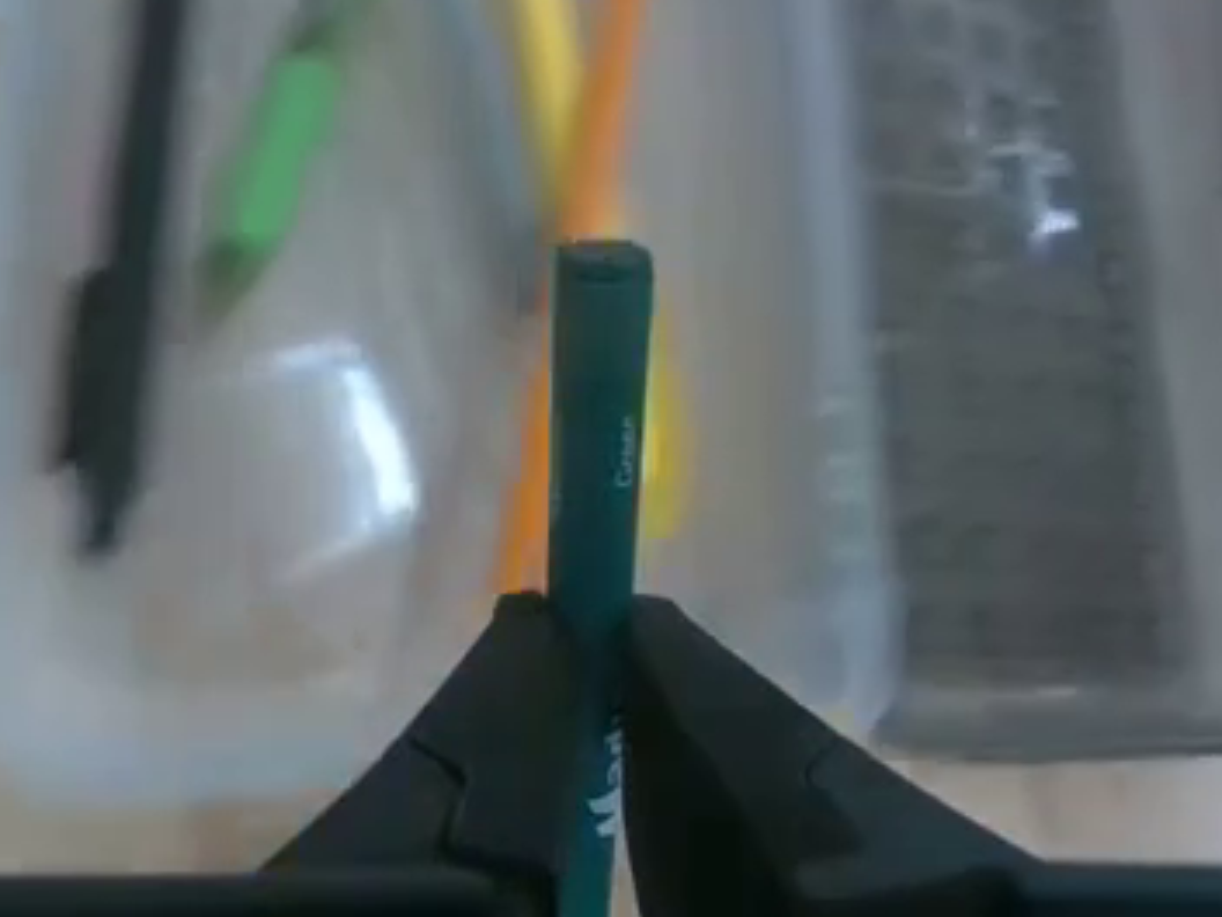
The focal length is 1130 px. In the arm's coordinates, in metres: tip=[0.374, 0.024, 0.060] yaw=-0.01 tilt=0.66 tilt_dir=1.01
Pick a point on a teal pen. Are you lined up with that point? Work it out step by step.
Teal pen: pixel (598, 314)
Where the gripper would land, going straight down: (359, 649)
Error right in the image ≈ -0.010 m, after correcting for the viewing angle (in raw pixels, the point is right of the landing spot)
Error up in the image ≈ 0.024 m
Image right, in the arm's axes = (cos(yaw), sin(yaw)) = (cos(-0.01), sin(-0.01)) = (1.000, -0.010)
Image up, in the arm's axes = (-sin(yaw), cos(yaw)) = (0.010, 1.000)
Move = error right × image right + error up × image up = -0.010 × (1.000, -0.010) + 0.024 × (0.010, 1.000) = (-0.010, 0.024) m
New position = tip + move = (0.374, 0.024) + (-0.010, 0.024) = (0.364, 0.048) m
Length of the move = √((-0.010)² + 0.024²) = 0.026 m
Lined up (within 0.02 m)? 0.026 ≥ 0.02, so no
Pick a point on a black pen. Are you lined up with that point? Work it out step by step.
Black pen: pixel (112, 307)
Where the gripper would land, going straight down: (359, 649)
Error right in the image ≈ -0.040 m
Error up in the image ≈ 0.049 m
Image right, in the arm's axes = (cos(yaw), sin(yaw)) = (cos(-0.01), sin(-0.01)) = (1.000, -0.010)
Image up, in the arm's axes = (-sin(yaw), cos(yaw)) = (0.010, 1.000)
Move = error right × image right + error up × image up = -0.040 × (1.000, -0.010) + 0.049 × (0.010, 1.000) = (-0.040, 0.049) m
New position = tip + move = (0.374, 0.024) + (-0.040, 0.049) = (0.334, 0.073) m
Length of the move = √((-0.040)² + 0.049²) = 0.063 m
Lined up (within 0.02 m)? 0.063 ≥ 0.02, so no
